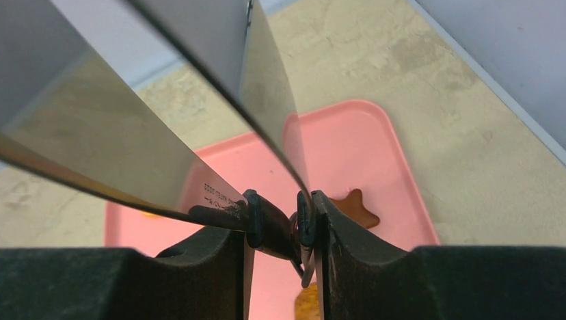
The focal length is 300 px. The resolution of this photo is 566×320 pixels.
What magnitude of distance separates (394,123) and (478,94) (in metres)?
0.08

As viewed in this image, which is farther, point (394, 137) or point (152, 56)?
point (152, 56)

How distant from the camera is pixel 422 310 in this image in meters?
0.04

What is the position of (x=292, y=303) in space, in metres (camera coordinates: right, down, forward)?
(0.008, 0.118, 0.240)

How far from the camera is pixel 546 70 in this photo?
251 millimetres

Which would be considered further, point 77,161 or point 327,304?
point 327,304

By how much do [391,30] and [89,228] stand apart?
0.40m

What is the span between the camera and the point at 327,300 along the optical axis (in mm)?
96

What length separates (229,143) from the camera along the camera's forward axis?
31.2cm

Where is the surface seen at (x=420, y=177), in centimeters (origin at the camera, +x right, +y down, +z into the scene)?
(11.8, 1.5, 25.3)

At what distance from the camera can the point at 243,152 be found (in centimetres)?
30.5

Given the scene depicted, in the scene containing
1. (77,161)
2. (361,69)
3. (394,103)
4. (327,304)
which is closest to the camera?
(77,161)

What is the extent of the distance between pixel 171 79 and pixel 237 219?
0.33 metres

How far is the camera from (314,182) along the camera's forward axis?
0.894 ft

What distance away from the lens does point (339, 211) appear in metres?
0.11

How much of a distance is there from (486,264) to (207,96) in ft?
1.15

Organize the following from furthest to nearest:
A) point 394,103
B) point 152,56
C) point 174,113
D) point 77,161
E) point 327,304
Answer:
point 152,56 > point 174,113 > point 394,103 > point 327,304 > point 77,161

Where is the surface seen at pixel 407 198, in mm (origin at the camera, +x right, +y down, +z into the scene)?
(104, 32, 245)

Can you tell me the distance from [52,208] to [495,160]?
0.47m

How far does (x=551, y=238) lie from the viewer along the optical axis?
211 millimetres

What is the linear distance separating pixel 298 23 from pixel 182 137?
0.630 feet

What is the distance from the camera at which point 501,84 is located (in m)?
0.30

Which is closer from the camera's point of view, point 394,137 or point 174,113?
point 394,137
